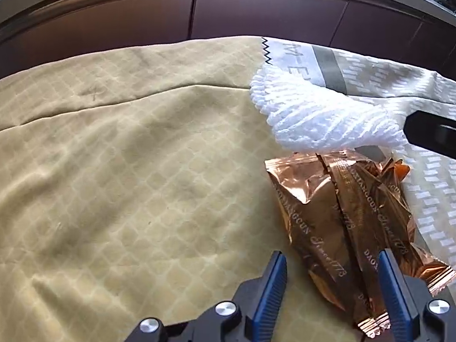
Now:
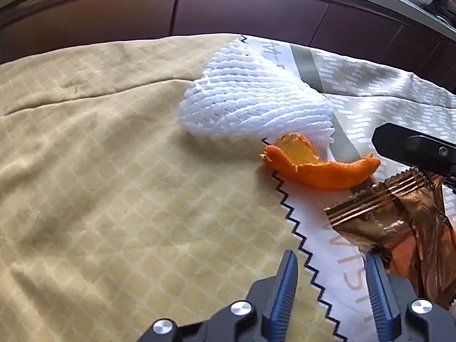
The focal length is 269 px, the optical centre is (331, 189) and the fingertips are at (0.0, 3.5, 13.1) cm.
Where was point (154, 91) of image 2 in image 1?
[175, 97]
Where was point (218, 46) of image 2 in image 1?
[239, 49]
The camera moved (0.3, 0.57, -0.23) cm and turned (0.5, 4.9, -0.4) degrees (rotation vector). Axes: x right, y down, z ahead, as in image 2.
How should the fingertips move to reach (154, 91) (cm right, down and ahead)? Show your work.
Same point in image 1: (175, 97)
Lens distortion: too large to triangulate
Depth by eye ≈ 14.5 cm
Right of the camera ≈ -12.1 cm
Down from the camera ≈ -6.7 cm
Offset = (right, down, depth) - fingertips = (-12.1, -6.7, 14.5) - (0.0, 3.5, 13.1) = (-12.1, -10.2, 1.4) cm
Between the fingers? no
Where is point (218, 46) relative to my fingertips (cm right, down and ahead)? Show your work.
Same point in image 1: (239, 49)
Lens distortion: too large to triangulate
Depth by eye ≈ 20.0 cm
Right of the camera ≈ -10.1 cm
Down from the camera ≈ -12.8 cm
Offset = (right, down, depth) - fingertips = (-10.1, -12.8, 20.0) - (0.0, 3.5, 13.1) = (-10.1, -16.3, 6.9) cm
Between the fingers? no
